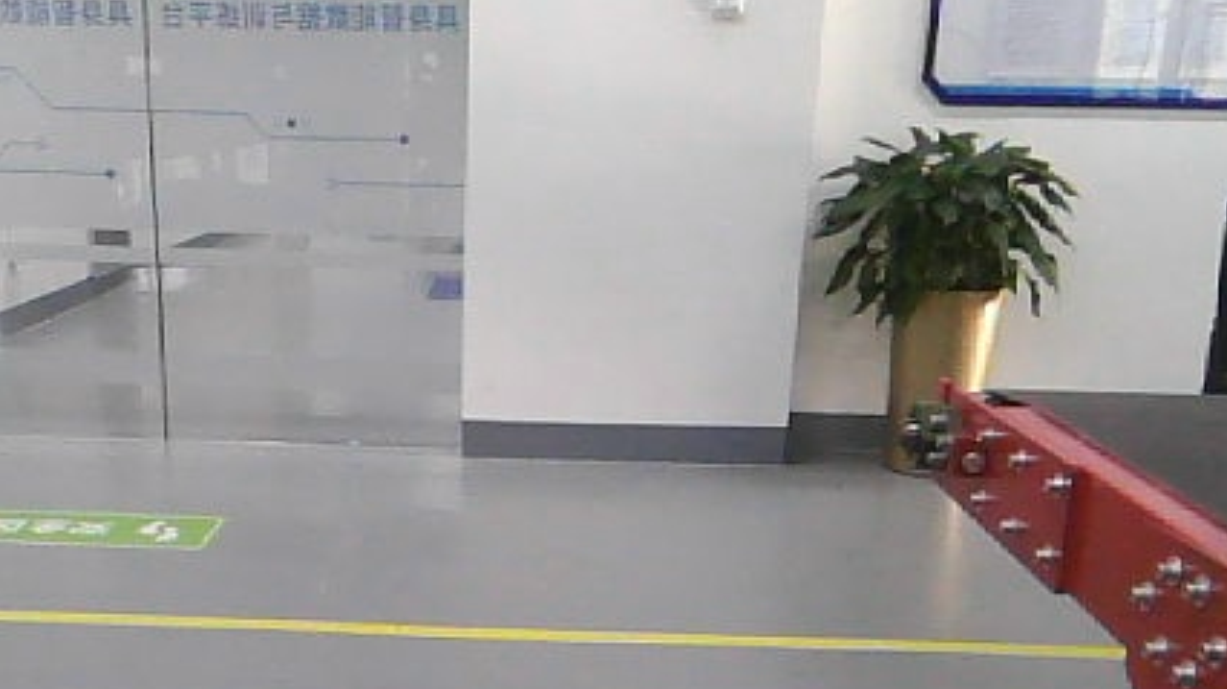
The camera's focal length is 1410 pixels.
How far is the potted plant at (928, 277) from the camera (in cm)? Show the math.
Real span ≈ 56.9 cm
Opposite edges: (836, 196), (993, 335)
Apparent span = √((993 - 836)² + (335 - 196)²) = 210 px
Depth = focal length · real span / apparent span = 1410 · 56.9 / 210 = 382.0 cm
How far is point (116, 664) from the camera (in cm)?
255.9
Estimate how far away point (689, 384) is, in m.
3.979
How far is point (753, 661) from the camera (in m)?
2.618
